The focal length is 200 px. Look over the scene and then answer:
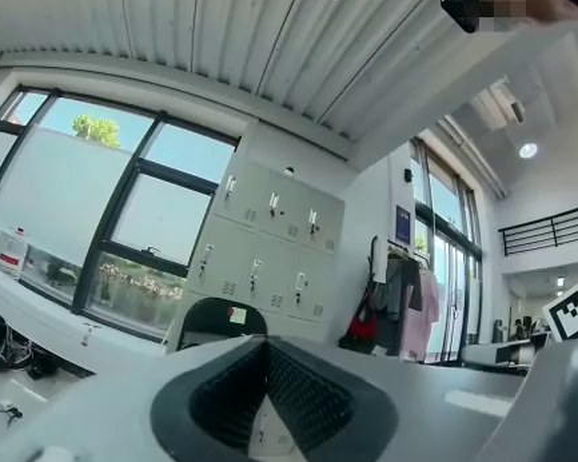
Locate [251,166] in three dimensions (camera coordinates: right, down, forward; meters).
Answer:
(-0.233, -0.418, 1.246)

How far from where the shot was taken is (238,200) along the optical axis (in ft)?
3.786

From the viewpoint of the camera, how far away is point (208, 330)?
89.0cm

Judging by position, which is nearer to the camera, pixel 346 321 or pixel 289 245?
pixel 289 245

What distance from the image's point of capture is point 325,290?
4.170 feet

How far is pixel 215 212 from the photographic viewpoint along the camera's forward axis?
3.540 ft

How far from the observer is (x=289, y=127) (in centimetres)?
194.7

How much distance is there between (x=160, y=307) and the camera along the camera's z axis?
1.449 meters

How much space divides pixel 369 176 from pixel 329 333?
5.981 feet

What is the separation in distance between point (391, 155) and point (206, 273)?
114.97 inches

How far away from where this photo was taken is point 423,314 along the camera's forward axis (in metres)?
1.868

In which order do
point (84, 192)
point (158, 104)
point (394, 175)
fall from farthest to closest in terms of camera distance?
point (394, 175) → point (158, 104) → point (84, 192)

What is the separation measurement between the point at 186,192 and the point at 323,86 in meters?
1.628

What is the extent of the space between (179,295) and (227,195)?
104.9 cm

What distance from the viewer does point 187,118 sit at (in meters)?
1.840

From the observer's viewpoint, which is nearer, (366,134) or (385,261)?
(385,261)

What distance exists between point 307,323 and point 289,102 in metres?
2.028

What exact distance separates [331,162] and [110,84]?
2553 millimetres

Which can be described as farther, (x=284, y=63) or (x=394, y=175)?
(x=394, y=175)

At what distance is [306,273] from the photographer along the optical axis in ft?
4.068

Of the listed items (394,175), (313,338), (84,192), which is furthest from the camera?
(394,175)

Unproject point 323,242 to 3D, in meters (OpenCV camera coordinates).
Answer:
(0.232, 0.075, 1.346)

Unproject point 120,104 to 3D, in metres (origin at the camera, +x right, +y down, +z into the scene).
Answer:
(-1.827, -1.456, 1.587)
